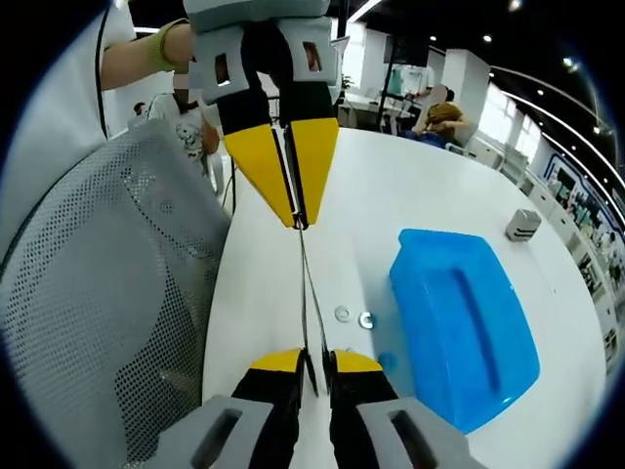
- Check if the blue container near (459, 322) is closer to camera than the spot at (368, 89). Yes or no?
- yes
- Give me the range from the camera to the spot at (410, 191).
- approximately 32.8 cm
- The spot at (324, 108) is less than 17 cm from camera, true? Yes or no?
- yes
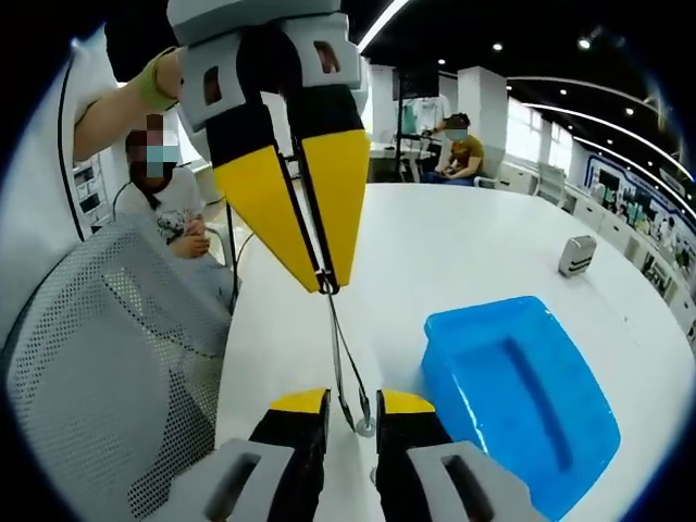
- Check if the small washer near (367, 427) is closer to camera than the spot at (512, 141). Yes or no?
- yes
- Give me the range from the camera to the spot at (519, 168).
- approximately 211.5 cm
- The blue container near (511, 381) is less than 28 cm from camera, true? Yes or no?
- yes
